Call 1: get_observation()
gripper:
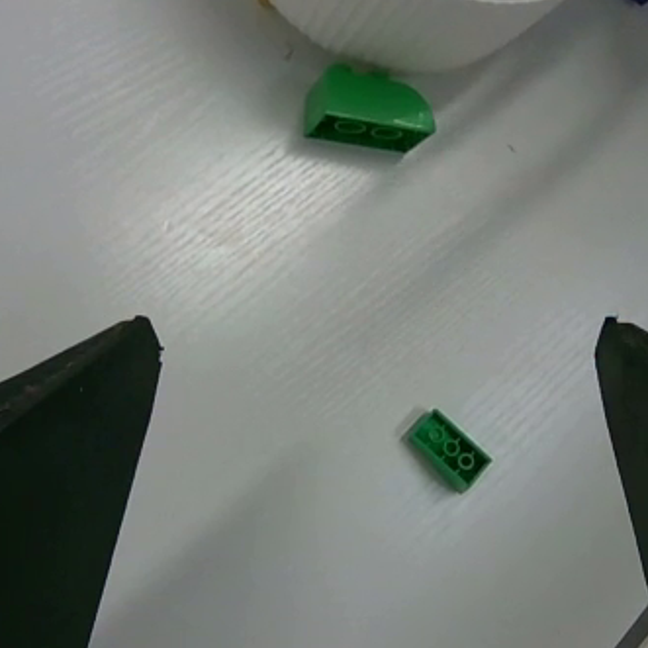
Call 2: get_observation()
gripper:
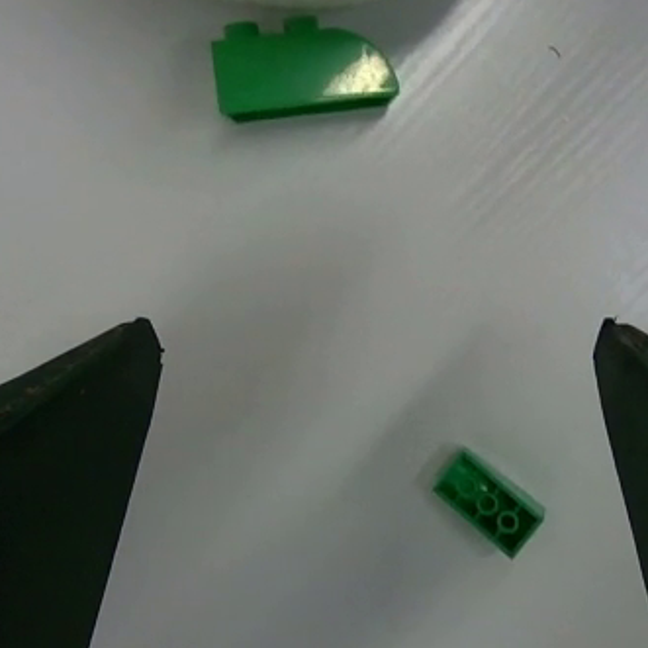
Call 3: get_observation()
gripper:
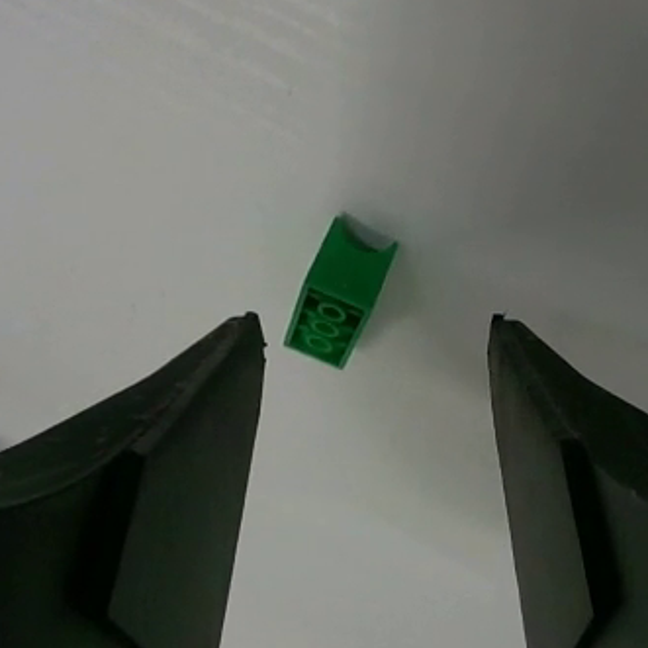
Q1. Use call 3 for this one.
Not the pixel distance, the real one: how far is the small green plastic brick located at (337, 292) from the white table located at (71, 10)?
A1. 8.0 cm

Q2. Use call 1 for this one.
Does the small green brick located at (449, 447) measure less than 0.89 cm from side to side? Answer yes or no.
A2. no

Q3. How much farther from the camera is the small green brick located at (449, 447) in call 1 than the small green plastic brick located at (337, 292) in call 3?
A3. 15.5 cm

